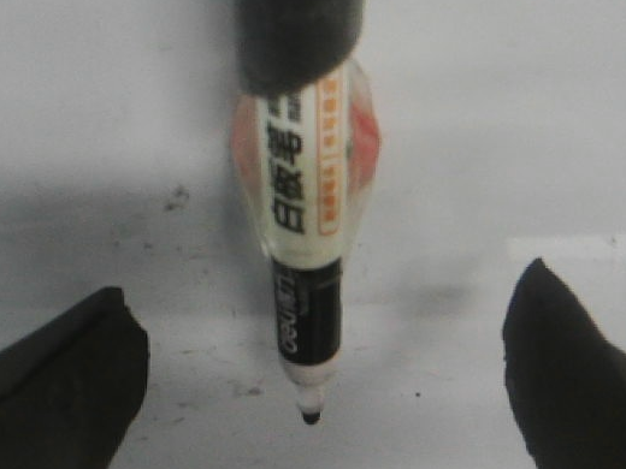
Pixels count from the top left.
**Question:** The marker at <306, 226> is how far from the camera, in cm? No need to be exact. Just the number.
**Answer:** 11

**Question:** I'd like to know which is nearer the camera: the board at <565, 117> or pixel <204, 402>.
**Answer:** board at <565, 117>

**Question:** Tell me which of pixel <535, 268> and pixel <619, 319> is more distant from the lens.
**Answer:** pixel <619, 319>

**Question:** Give the 3D distance separating the board at <565, 117> and pixel <287, 206>. [cm] No need to be exact. Just the number.
**Answer:** 6

**Question:** Estimate how far from the lens pixel <287, 206> is. [cm] No need to be exact. Just the number.
**Answer:** 10

**Question:** Give an estimate of the distance between the marker at <306, 226> and pixel <170, 55>. [cm] No need to be exact. Just the number.
**Answer:** 4

**Question:** What's the spatial distance between pixel <473, 339> and pixel <602, 423>, in cm? No need to be exact. Just the number.
**Answer:** 8

